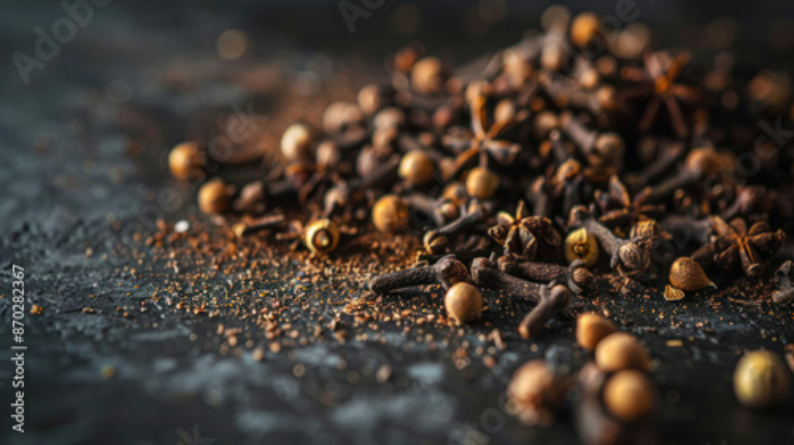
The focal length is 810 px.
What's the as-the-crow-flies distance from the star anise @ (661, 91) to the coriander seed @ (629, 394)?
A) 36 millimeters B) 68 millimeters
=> B
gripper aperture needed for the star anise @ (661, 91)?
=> 15 millimeters
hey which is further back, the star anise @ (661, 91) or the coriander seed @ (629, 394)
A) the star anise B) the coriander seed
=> A
